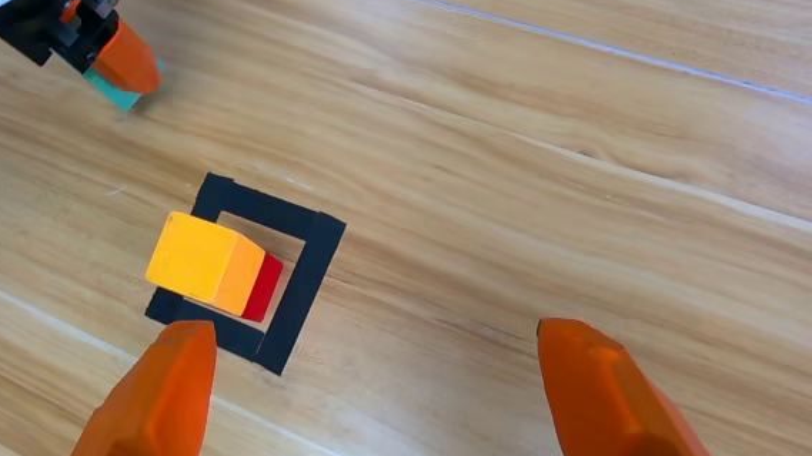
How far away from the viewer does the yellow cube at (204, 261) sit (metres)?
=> Roughly 0.272 m.
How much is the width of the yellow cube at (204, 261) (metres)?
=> Roughly 0.052 m.
